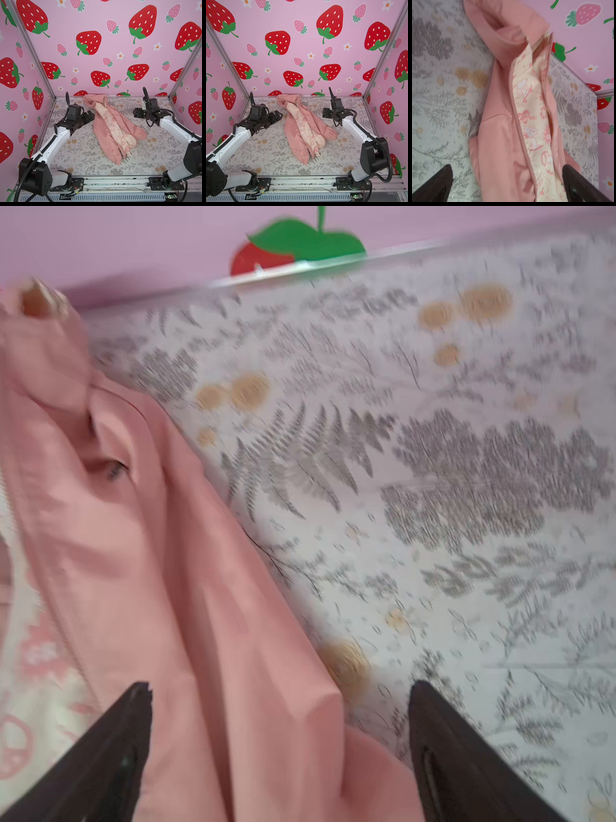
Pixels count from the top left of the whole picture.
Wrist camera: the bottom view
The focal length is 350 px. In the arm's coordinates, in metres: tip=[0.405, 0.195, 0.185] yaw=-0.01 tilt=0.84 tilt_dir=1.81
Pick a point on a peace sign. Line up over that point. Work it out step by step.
Peace sign: pixel (9, 743)
Spot straight below the gripper: (337, 663)
Offset right in the image ≈ -0.183 m
Offset up in the image ≈ -0.038 m
Image right, in the arm's axes = (cos(yaw), sin(yaw)) = (cos(-0.01), sin(-0.01)) = (1.000, -0.010)
Image up, in the arm's axes = (-sin(yaw), cos(yaw)) = (0.010, 1.000)
Move = offset right × image right + offset up × image up = -0.183 × (1.000, -0.010) + (-0.038) × (0.010, 1.000) = (-0.183, -0.036) m
Target = tip + move = (0.405, 0.195) + (-0.183, -0.036) = (0.222, 0.159) m
Length of the move = √((-0.183)² + (-0.036)²) = 0.187 m
Lined up to begin with (within 0.02 m)? 0.187 ≥ 0.02, so no
